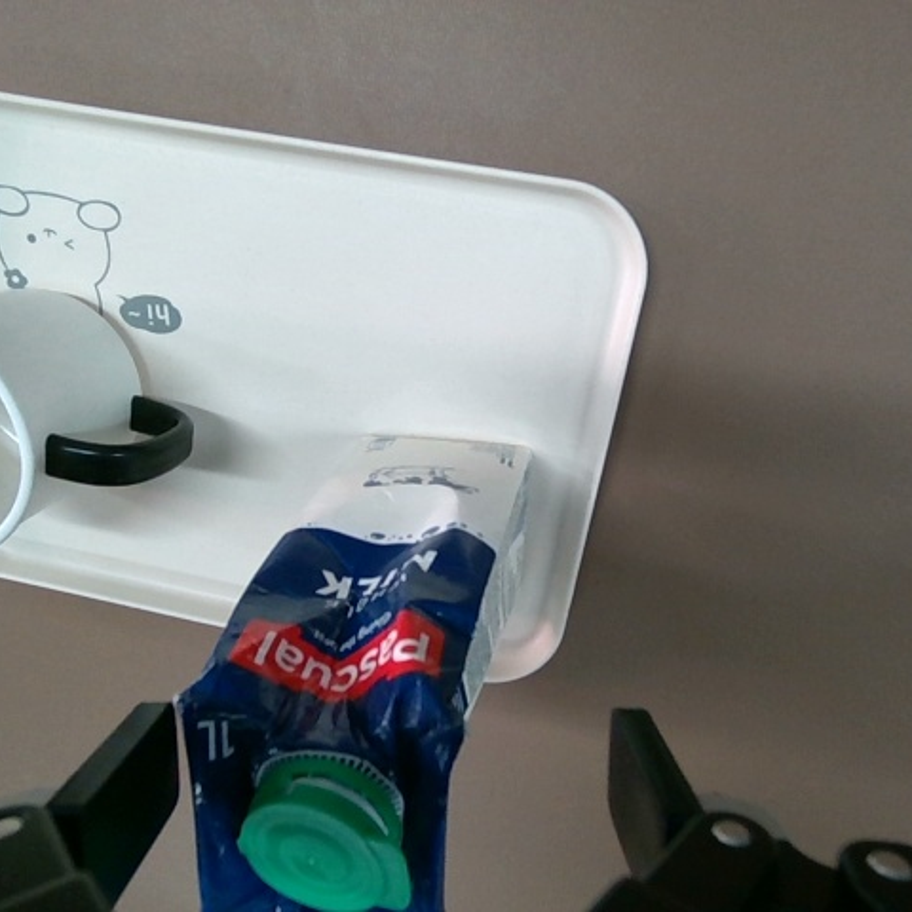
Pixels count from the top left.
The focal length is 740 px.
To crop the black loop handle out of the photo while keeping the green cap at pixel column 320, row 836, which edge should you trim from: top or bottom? top
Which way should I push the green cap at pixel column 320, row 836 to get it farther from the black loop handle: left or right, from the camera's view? right
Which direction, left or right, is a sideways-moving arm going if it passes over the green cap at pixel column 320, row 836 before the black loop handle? left
